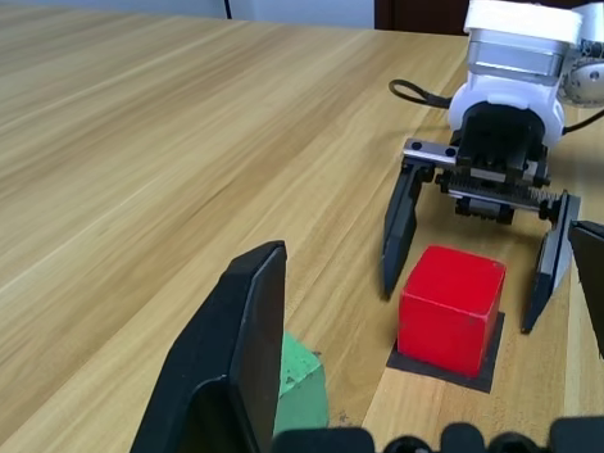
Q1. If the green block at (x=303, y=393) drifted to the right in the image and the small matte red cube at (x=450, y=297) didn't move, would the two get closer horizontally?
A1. yes

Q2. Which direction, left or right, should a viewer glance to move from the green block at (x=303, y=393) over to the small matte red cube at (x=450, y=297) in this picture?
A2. right

